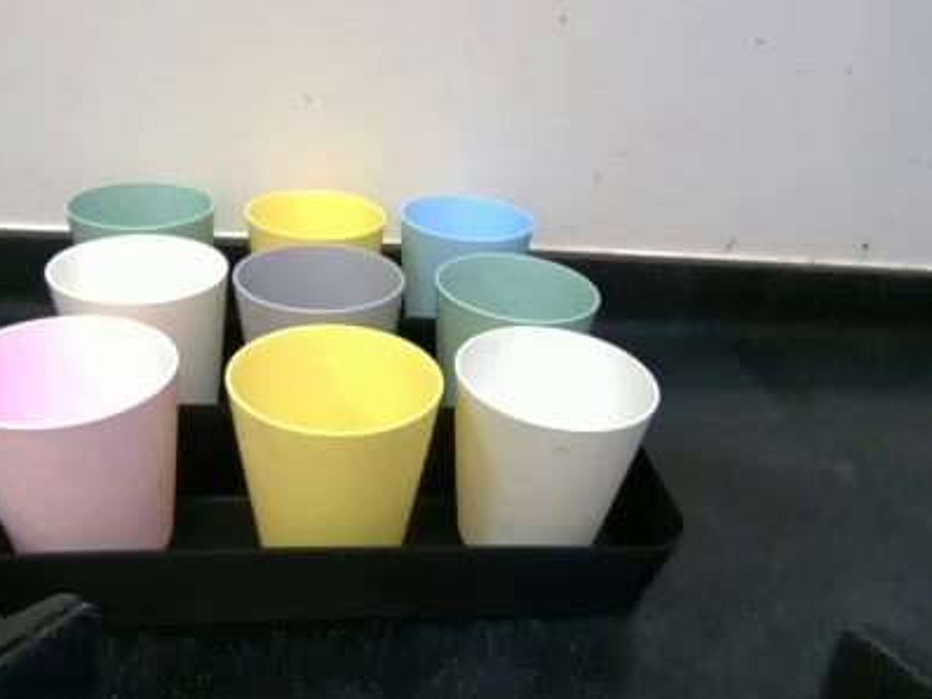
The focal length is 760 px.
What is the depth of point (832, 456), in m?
0.409
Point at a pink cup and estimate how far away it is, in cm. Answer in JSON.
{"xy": [64, 432], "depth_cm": 23.3}
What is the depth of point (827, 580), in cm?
32.6
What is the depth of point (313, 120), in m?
0.427
